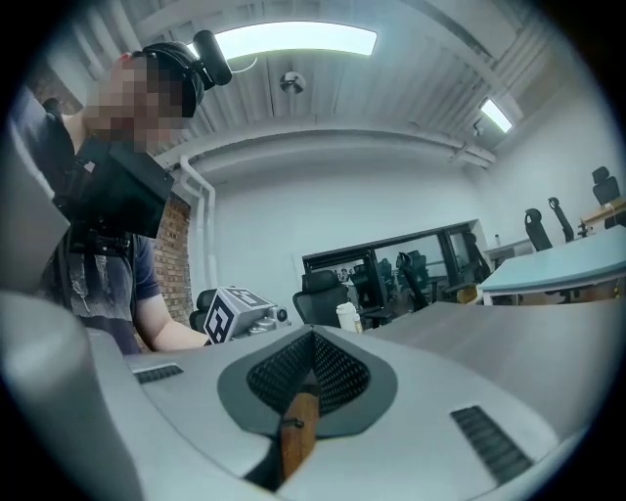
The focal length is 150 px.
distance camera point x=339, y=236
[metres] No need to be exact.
1.66 m.
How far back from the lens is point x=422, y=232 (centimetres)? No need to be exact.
178 cm.
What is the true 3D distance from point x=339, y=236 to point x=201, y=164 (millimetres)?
1670 mm.
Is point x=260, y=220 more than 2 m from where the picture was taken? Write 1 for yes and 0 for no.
0
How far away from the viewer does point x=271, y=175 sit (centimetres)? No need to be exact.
178 cm.
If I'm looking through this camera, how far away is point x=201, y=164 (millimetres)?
1153 mm.
